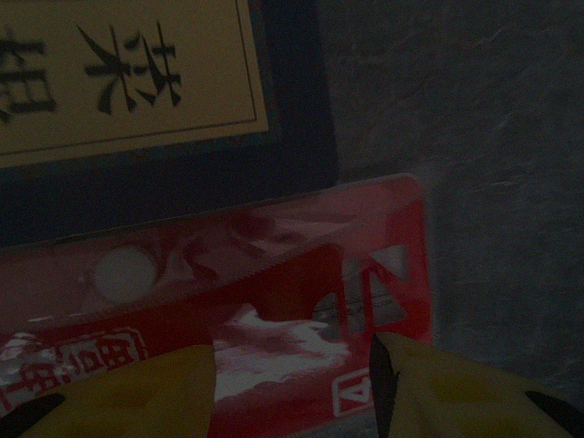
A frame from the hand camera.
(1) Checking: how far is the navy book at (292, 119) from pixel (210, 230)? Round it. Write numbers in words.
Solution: Three centimetres.
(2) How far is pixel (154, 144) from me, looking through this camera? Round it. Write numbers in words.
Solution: Seven centimetres.
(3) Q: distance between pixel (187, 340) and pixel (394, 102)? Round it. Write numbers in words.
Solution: Eight centimetres.
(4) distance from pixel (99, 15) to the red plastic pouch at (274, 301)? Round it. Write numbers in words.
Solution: Seven centimetres.
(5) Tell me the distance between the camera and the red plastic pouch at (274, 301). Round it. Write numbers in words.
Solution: Ten centimetres.
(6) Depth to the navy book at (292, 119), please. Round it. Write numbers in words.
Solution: Eight centimetres.
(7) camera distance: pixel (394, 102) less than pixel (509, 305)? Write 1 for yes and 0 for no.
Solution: 1
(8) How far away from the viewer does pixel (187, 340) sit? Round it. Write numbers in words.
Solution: Nine centimetres.
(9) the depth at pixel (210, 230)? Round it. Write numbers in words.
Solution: Nine centimetres.
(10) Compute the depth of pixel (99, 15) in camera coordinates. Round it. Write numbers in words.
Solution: Six centimetres.
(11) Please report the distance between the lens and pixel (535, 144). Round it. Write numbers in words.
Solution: Twelve centimetres.
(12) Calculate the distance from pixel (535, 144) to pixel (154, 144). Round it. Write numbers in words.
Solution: Twelve centimetres.
